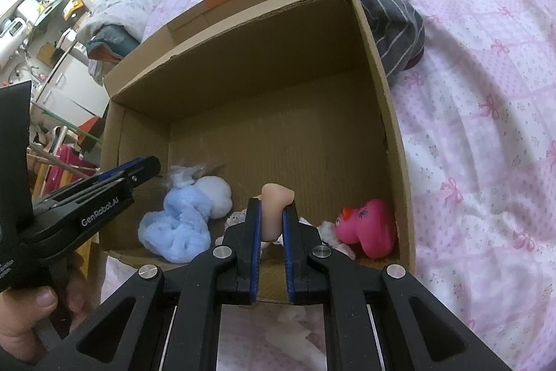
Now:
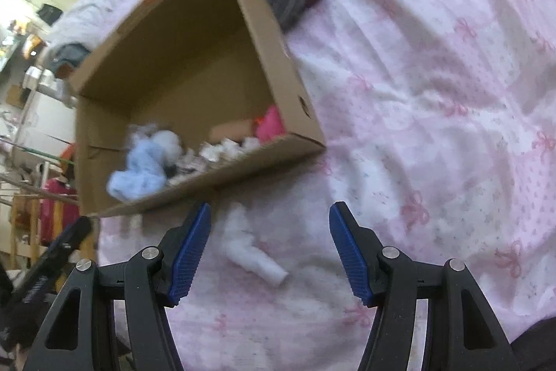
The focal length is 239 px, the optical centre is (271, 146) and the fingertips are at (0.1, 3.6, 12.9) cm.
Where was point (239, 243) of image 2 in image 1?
[293, 337]
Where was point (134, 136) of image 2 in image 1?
[177, 176]
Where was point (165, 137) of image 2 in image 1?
[215, 187]
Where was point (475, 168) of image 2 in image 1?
[521, 306]
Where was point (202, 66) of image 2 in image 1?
[273, 108]
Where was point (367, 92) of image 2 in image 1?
[456, 203]
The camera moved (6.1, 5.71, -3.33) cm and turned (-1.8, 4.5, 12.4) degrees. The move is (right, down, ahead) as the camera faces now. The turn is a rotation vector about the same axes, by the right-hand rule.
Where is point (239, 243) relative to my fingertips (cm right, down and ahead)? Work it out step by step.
Match in image 1: (293, 337)
Lens distortion: too large to triangulate
Depth: about 17.4 cm
Right of the camera: about -2.5 cm
Down from the camera: about 7.5 cm
Offset = (right, down, depth) - fingertips = (-2.5, 7.5, 17.4) - (0.1, 3.6, 12.9) = (-2.6, 3.9, 4.5) cm
Between the fingers? no
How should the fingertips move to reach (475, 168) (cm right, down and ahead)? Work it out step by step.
Match in image 1: (521, 306)
Lens distortion: too large to triangulate
Depth: about 11.3 cm
Right of the camera: about 13.2 cm
Down from the camera: about 1.4 cm
Offset = (right, down, depth) - fingertips = (13.2, 1.4, 11.3) - (0.1, 3.6, 12.9) = (13.1, -2.2, -1.6) cm
Between the fingers? no
